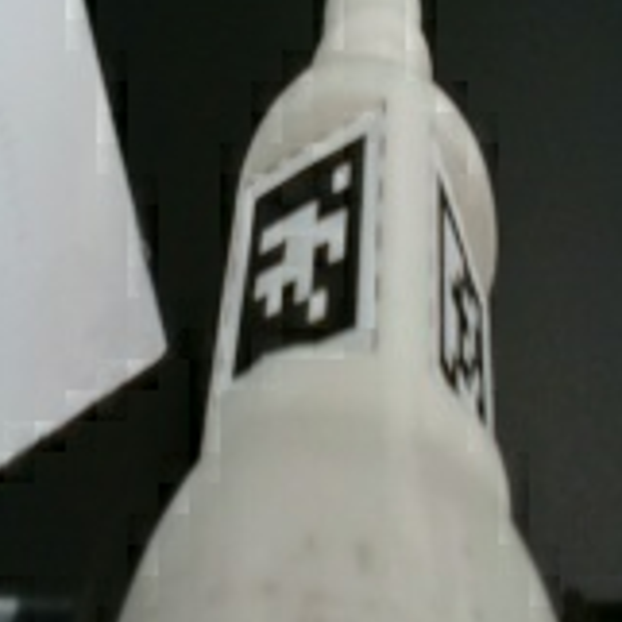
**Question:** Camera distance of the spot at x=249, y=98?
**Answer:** 0.149 m.

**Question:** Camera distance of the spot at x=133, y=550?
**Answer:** 0.118 m.

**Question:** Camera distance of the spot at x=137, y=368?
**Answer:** 0.128 m.

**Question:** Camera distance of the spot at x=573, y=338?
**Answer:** 0.136 m.

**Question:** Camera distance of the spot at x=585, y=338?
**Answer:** 0.136 m.

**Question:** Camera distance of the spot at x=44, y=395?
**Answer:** 0.126 m.

